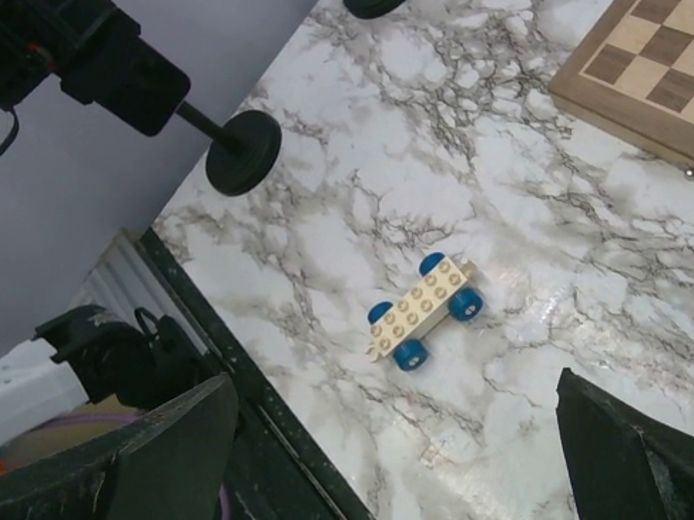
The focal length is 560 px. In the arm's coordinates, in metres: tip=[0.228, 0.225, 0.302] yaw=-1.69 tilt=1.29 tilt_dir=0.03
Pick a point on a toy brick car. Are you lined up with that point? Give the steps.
Toy brick car: pixel (401, 324)
Where the gripper would land, going straight down: (603, 475)
Offset right in the picture ~ -0.143 m
Offset up in the picture ~ 0.128 m
Picture right, in the arm's axes = (cos(yaw), sin(yaw)) = (cos(-1.69), sin(-1.69)) = (-0.119, -0.993)
Picture up, in the arm's axes = (-sin(yaw), cos(yaw)) = (0.993, -0.119)
Move = offset right * picture right + offset up * picture up = -0.143 * (-0.119, -0.993) + 0.128 * (0.993, -0.119) = (0.144, 0.127) m
Goal = tip + move = (0.228, 0.225) + (0.144, 0.127) = (0.372, 0.352) m
Distance to move = sqrt(0.144**2 + 0.127**2) = 0.192 m
Lined up (within 0.02 m)? 0.192 >= 0.02, so no
